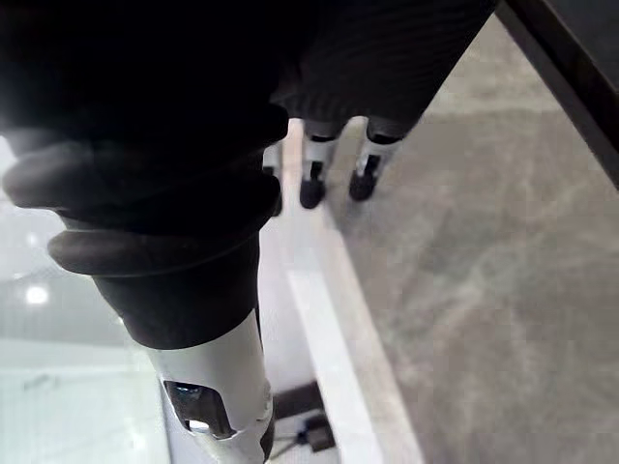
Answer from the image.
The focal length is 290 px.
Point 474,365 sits 155mm from the camera.
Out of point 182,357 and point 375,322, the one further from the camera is point 375,322.
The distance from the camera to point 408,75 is 64mm.
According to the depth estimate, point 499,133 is 179mm from the camera.
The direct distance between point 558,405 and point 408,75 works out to 182mm.
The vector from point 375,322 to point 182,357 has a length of 128mm.
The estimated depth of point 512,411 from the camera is 147mm.
